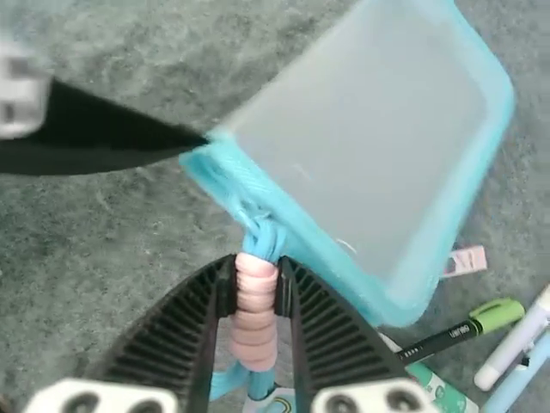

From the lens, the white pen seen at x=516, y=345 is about 0.26 m away.
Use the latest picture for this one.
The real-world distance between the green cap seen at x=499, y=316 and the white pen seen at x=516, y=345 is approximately 0.02 m.
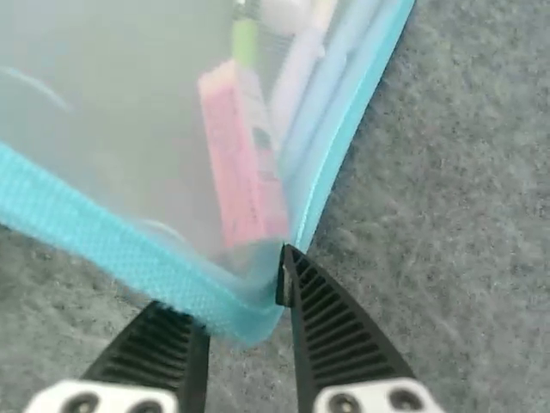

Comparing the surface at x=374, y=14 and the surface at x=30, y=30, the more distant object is the surface at x=374, y=14.
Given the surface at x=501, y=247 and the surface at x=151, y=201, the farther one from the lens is the surface at x=501, y=247.
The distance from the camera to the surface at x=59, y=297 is 0.15 m.
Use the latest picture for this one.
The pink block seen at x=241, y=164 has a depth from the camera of 0.16 m.
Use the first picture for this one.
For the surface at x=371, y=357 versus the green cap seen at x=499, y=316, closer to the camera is the surface at x=371, y=357.
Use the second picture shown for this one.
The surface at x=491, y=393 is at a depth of 0.19 m.
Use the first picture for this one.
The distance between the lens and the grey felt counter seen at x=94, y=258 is 0.23 m.
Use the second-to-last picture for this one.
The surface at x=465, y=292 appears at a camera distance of 0.27 m.
